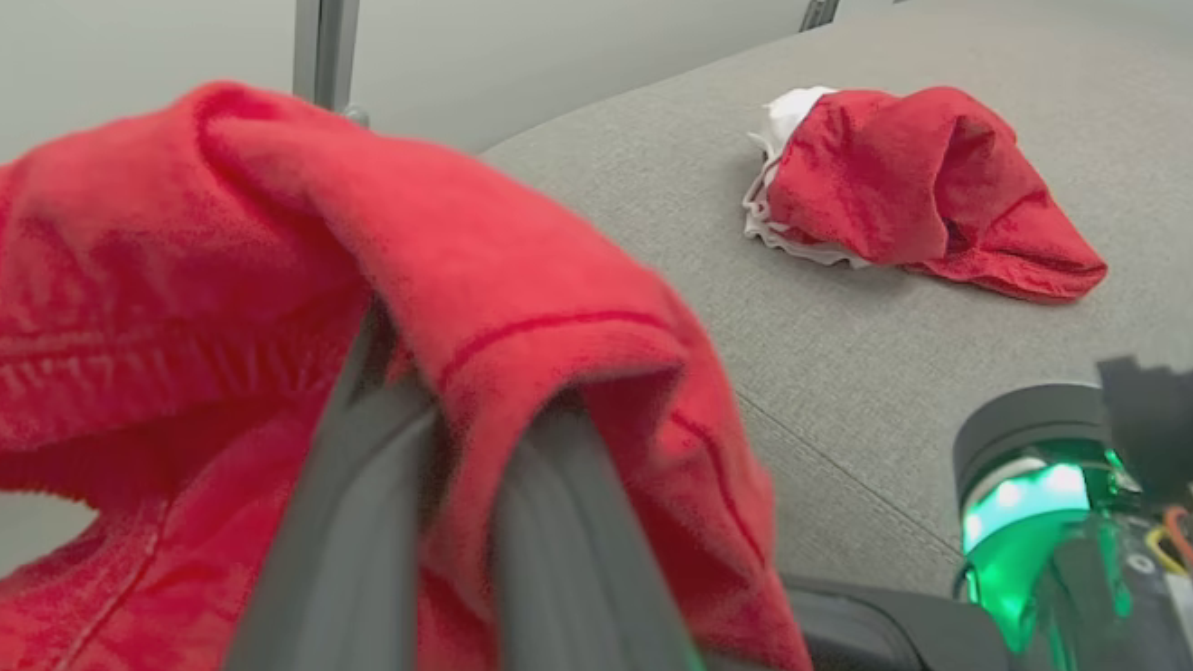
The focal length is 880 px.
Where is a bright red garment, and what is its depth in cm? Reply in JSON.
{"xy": [904, 183], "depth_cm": 44.3}
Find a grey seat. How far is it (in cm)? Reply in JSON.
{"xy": [1177, 143], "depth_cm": 71.2}
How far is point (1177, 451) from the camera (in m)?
0.09
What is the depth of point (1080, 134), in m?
0.69
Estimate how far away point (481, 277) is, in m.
0.08
